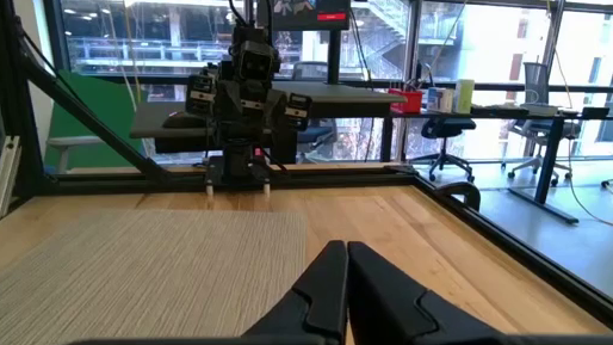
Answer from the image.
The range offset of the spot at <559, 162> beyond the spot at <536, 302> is 3.31 m.
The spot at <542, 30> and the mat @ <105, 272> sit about 4.45 m from each other.
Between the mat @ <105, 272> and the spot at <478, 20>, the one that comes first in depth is the mat @ <105, 272>.
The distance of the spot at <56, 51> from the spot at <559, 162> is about 4.59 m.
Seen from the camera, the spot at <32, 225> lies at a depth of 0.57 m.
